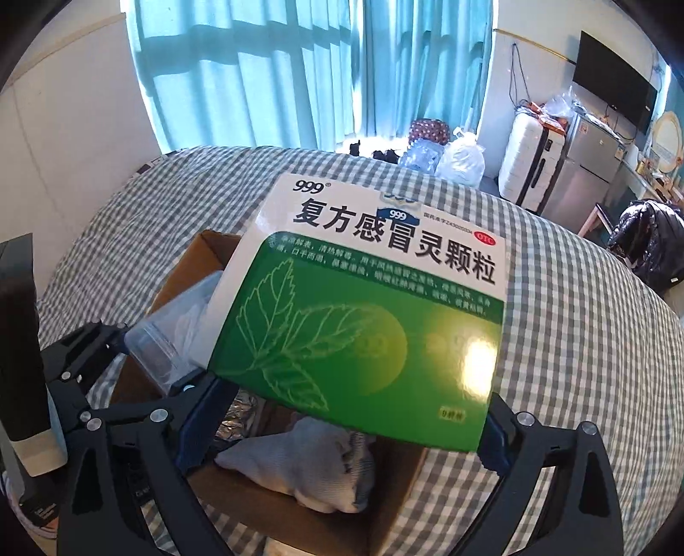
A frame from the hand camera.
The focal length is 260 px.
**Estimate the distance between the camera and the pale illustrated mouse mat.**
I can't tell, because I don't see any pale illustrated mouse mat.

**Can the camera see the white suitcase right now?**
Yes.

